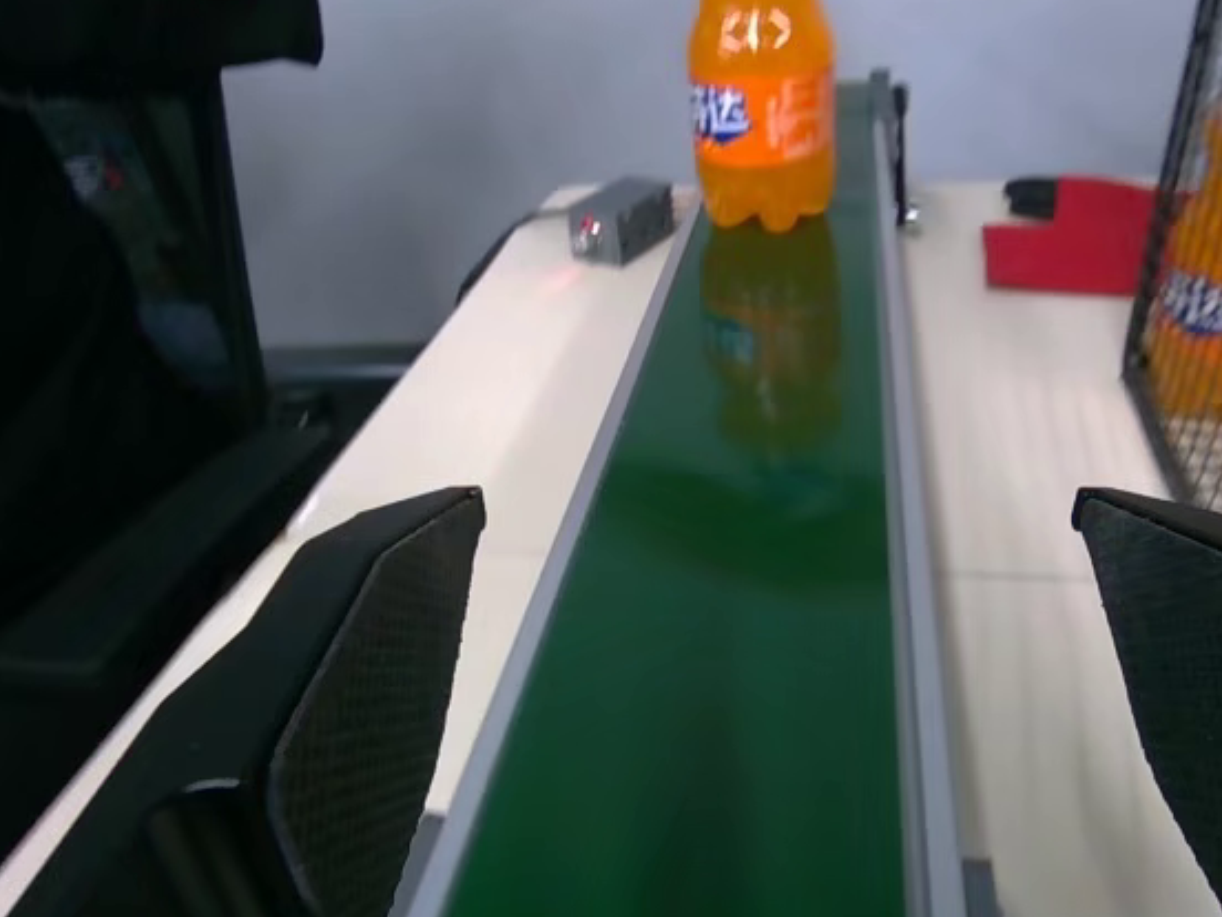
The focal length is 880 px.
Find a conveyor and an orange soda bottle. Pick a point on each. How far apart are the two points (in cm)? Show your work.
Conveyor: at (747, 683), depth ≈ 18.1 cm
Orange soda bottle: at (760, 60), depth ≈ 37.0 cm
Difference across the image ≈ 21.2 cm
Depth difference = 37.0 - 18.1 = 18.9 cm
Straight-line distance = sqrt(difference across the image^2 + depth difference^2) = sqrt(21.2^2 + 18.9^2) = 28.4 cm
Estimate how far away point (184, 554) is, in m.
0.436
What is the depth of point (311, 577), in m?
0.072
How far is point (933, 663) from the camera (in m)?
0.183
